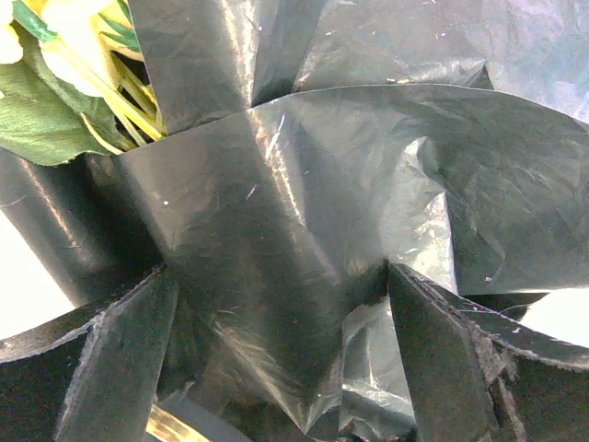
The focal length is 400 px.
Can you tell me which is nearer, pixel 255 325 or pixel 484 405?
pixel 484 405

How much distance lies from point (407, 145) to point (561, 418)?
8.7cm

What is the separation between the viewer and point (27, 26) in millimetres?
84

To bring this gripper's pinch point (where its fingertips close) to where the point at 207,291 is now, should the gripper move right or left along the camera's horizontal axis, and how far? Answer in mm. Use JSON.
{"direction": "left", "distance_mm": 19}

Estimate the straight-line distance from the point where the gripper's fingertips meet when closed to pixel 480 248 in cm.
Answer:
7.7

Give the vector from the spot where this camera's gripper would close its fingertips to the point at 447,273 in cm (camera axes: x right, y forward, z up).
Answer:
(6.5, 0.6, -0.1)

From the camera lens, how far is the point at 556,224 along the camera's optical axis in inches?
5.27

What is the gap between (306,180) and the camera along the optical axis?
0.101 metres

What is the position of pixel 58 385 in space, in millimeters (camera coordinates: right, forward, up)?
(-43, 70, -30)

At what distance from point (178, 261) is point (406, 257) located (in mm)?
80

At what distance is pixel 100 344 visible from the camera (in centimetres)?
8.7

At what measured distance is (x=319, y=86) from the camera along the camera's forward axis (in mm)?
103

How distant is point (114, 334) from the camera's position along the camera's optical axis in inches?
3.70

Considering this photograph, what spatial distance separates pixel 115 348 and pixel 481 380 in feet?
0.270

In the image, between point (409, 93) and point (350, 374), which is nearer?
point (409, 93)

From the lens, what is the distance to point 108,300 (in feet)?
0.335

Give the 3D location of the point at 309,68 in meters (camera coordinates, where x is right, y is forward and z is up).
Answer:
(0.004, 0.100, 0.038)

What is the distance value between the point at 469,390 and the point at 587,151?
0.081m

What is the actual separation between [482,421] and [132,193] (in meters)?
0.095

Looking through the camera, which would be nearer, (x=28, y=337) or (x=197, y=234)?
(x=28, y=337)

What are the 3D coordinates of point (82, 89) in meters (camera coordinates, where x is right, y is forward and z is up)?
(-0.051, 0.093, 0.031)

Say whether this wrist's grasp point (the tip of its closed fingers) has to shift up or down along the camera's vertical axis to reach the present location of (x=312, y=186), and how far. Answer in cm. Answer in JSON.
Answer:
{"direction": "up", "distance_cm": 2.8}

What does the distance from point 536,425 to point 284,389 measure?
7.7cm

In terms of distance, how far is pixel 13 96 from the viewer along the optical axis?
8.9cm

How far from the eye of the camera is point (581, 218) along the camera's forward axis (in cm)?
12.8

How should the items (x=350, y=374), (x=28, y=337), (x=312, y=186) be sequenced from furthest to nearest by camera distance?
(x=350, y=374) > (x=312, y=186) > (x=28, y=337)

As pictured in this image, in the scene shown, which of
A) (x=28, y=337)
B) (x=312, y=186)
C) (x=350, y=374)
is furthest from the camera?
(x=350, y=374)
